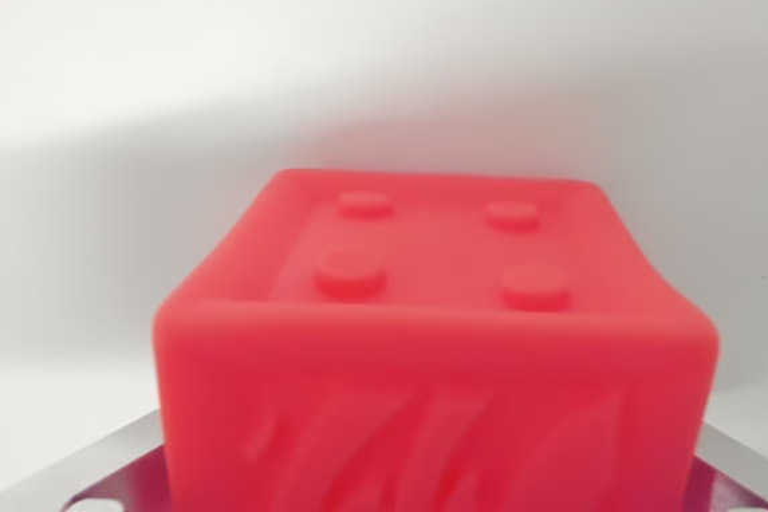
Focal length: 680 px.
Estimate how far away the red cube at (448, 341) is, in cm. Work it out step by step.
Physical span: about 5.6 cm
Edge pixels: (156, 341), (716, 341)
Apparent span = 716 - 156 = 560 px
Distance = focal length * physical span / apparent span = 680 * 5.6 / 560 = 6.8 cm
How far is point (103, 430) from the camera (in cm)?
13.2
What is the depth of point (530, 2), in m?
0.109
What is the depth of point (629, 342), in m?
0.069
